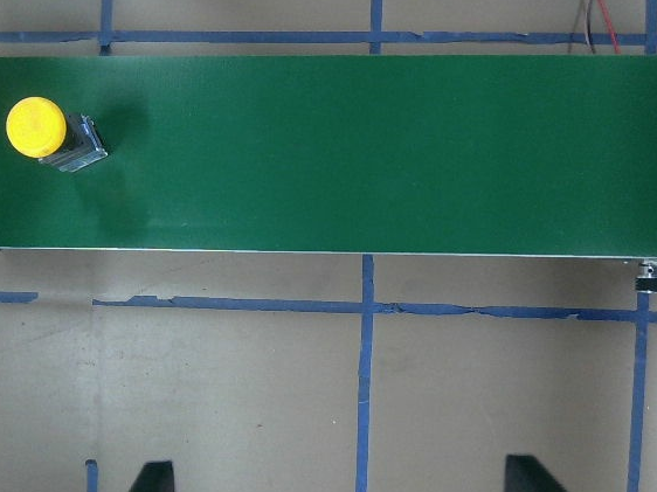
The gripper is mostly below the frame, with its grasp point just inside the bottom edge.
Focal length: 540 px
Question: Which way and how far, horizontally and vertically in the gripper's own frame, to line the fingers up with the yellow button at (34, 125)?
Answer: 18.4 cm left / 13.8 cm up

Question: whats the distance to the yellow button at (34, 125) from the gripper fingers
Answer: 31.1 cm

